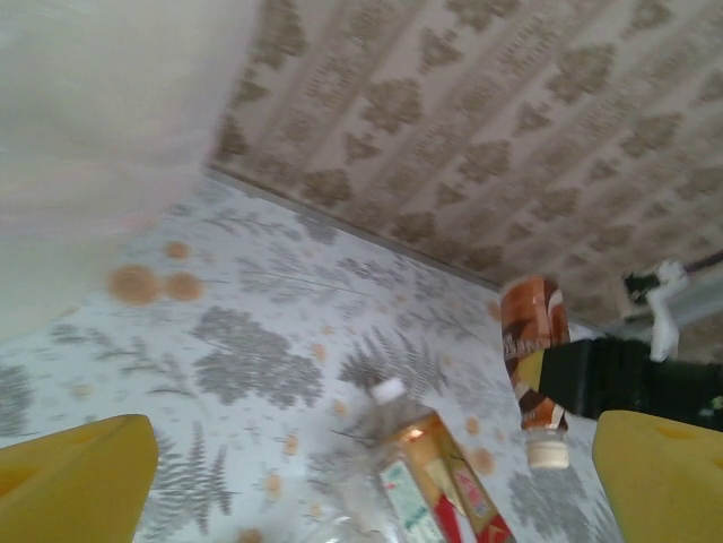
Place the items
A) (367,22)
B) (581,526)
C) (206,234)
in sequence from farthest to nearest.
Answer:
(581,526) > (206,234) > (367,22)

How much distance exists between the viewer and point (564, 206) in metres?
0.61

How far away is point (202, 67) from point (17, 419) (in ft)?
0.87

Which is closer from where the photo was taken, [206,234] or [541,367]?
[541,367]

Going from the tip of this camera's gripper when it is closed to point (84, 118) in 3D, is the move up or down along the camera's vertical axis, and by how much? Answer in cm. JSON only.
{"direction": "up", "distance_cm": 8.3}

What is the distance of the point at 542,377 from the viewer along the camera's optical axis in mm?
353

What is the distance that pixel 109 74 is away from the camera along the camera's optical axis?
0.13 meters

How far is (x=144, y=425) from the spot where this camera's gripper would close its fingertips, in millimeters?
48

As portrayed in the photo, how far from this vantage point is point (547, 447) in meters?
0.33

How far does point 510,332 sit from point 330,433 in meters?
0.19

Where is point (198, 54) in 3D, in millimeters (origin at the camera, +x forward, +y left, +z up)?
(144, 55, 72)

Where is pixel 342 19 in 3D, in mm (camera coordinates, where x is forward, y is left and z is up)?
(392, 20, 226)

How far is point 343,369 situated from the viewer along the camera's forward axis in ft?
1.47

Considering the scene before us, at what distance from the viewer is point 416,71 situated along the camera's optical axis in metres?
0.44

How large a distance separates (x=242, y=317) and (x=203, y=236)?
91mm

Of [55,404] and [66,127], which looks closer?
[66,127]

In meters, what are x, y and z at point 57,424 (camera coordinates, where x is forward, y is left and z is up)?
(0.287, 0.203, -0.100)

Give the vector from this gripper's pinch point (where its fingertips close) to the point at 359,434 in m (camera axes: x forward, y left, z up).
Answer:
(0.324, 0.007, -0.120)

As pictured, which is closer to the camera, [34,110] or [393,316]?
[34,110]

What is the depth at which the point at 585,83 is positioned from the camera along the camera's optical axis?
0.46m

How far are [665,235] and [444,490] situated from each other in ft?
1.83

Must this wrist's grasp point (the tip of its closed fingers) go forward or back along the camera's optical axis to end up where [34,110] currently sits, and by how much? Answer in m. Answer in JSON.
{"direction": "forward", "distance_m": 0.036}

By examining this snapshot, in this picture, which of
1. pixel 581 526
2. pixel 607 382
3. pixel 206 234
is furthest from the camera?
pixel 581 526

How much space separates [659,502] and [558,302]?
1.183 ft

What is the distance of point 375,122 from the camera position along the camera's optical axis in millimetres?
480

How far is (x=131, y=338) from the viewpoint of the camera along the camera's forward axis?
1.124 ft

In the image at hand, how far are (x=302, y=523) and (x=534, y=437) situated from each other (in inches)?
7.69
